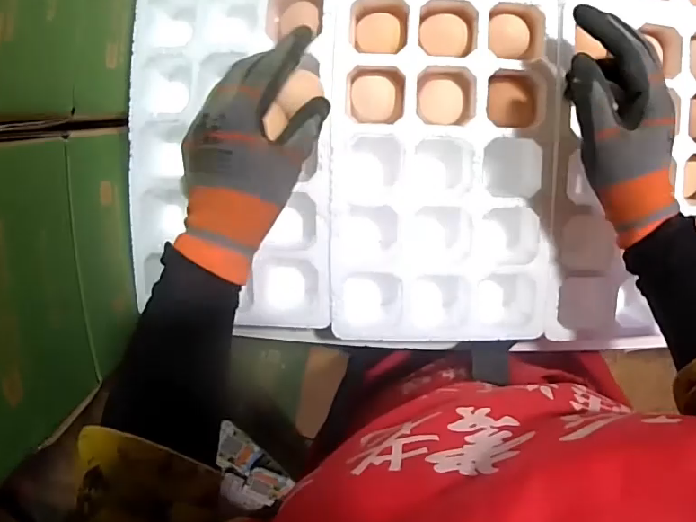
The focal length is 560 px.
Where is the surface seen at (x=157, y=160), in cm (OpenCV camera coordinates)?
(-17.6, -8.5, 47.8)

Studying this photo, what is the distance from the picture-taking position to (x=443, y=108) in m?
0.457

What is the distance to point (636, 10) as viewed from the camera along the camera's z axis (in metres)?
0.384

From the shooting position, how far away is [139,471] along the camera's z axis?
308mm

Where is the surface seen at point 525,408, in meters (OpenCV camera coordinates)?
(0.105, 0.094, 0.323)

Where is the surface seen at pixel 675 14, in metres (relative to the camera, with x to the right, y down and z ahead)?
(0.278, -0.213, 0.383)

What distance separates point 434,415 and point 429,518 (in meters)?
0.092

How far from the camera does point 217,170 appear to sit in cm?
34.7

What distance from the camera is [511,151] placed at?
49.7 centimetres

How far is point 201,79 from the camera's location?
44.0 centimetres

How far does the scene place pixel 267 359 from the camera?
0.954 m

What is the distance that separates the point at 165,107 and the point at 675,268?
17.05 inches

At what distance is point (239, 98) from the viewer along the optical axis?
13.39 inches

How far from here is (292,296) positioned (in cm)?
53.0
